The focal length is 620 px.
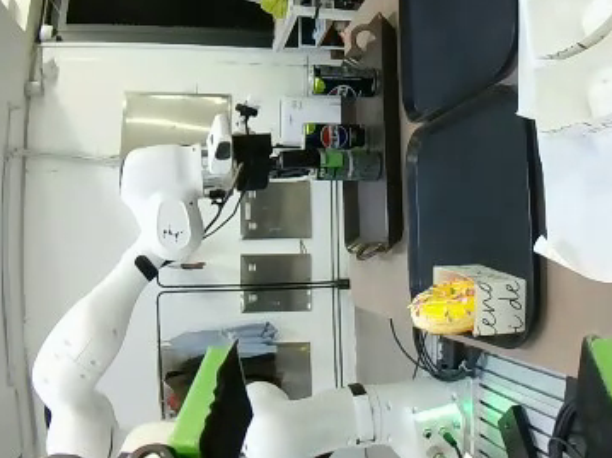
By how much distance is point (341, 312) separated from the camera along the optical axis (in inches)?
145.98

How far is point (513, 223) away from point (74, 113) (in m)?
3.48

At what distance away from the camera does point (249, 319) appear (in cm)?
364.9

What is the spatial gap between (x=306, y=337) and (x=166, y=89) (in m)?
1.72

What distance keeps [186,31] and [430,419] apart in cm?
322.6

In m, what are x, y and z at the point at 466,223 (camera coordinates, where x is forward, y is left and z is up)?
(0.702, -0.186, 0.005)

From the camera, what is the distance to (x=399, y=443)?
1037mm

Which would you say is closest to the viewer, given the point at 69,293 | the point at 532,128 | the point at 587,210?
the point at 587,210

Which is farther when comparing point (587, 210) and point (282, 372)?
point (282, 372)

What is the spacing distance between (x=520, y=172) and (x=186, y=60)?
3369 mm

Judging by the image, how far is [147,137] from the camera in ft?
11.93

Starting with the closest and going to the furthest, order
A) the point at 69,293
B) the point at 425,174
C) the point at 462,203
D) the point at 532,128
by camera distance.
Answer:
the point at 532,128 < the point at 462,203 < the point at 425,174 < the point at 69,293

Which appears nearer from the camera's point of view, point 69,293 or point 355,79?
point 355,79

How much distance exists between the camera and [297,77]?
12.192 ft

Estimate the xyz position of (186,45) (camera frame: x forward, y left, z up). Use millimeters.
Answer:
(3651, 757, 1116)

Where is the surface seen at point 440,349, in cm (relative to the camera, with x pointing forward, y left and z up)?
(104.7, -23.1, -21.4)

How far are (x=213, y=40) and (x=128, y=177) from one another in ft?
9.79

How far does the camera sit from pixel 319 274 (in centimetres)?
368.2

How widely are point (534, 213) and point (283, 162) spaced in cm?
49.7

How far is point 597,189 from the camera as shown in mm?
422

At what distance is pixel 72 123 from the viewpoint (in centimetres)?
358.7

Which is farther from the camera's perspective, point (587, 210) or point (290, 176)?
point (290, 176)

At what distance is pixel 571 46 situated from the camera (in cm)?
38.8
